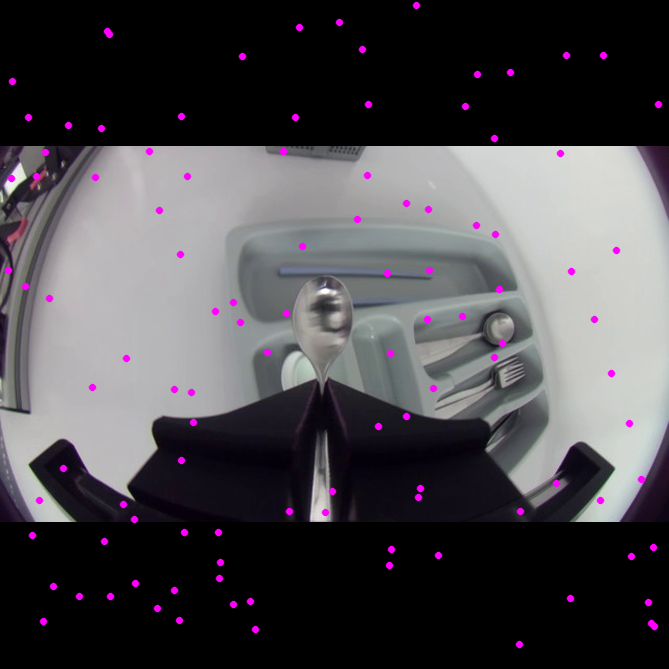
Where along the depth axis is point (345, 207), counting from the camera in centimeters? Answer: 25.9
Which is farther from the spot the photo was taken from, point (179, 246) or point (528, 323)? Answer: point (528, 323)
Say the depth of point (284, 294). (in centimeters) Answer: 19.6
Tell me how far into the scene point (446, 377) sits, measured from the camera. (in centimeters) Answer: 16.7
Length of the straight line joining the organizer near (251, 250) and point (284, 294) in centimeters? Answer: 4.6
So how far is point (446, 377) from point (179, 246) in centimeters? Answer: 25.7
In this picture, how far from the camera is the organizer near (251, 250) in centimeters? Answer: 17.6
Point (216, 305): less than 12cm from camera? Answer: Nope.
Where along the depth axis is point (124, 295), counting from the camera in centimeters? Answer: 15.1
